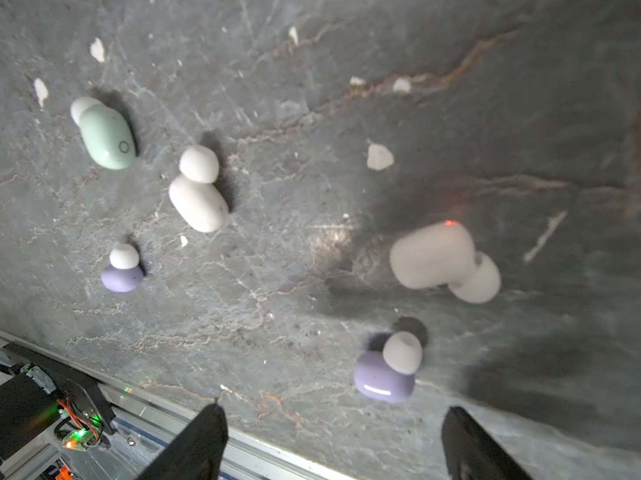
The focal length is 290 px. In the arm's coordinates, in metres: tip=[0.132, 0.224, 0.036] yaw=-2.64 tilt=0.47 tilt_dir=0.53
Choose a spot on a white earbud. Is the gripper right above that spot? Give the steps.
White earbud: at (433, 257)
Spot straight below the gripper: (351, 381)
Gap right in the image ≈ 0.021 m
Gap up in the image ≈ 0.052 m
Image right, in the arm's axes = (cos(yaw), sin(yaw)) = (cos(-2.64), sin(-2.64)) = (-0.877, -0.481)
Image up, in the arm's axes = (-sin(yaw), cos(yaw)) = (0.481, -0.877)
Move = gap right × image right + gap up × image up = 0.021 × (-0.877, -0.481) + 0.052 × (0.481, -0.877) = (0.007, -0.056) m
Goal = tip + move = (0.132, 0.224) + (0.007, -0.056) = (0.139, 0.168) m
Length of the move = √(0.007² + (-0.056)²) = 0.056 m
Lined up (within 0.02 m)? 0.056 ≥ 0.02, so no
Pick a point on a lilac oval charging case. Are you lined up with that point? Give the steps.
Lilac oval charging case: at (384, 385)
Spot straight below the gripper: (351, 381)
Gap right in the image ≈ 0.012 m
Gap up in the image ≈ 0.005 m
Image right, in the arm's axes = (cos(yaw), sin(yaw)) = (cos(-2.64), sin(-2.64)) = (-0.877, -0.481)
Image up, in the arm's axes = (-sin(yaw), cos(yaw)) = (0.481, -0.877)
Move = gap right × image right + gap up × image up = 0.012 × (-0.877, -0.481) + 0.005 × (0.481, -0.877) = (-0.008, -0.010) m
Goal = tip + move = (0.132, 0.224) + (-0.008, -0.010) = (0.124, 0.214) m
Length of the move = √((-0.008)² + (-0.010)²) = 0.013 m
Lined up (within 0.02 m)? 0.013 < 0.02, so yes
